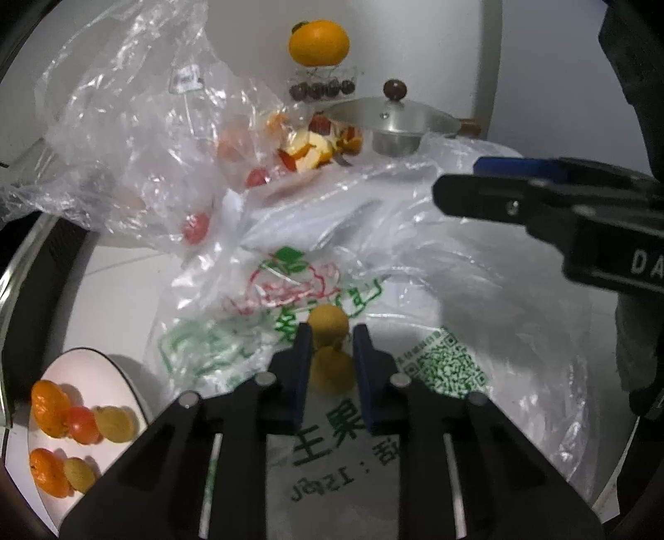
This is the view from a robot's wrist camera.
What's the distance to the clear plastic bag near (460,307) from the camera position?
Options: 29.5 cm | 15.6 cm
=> 15.6 cm
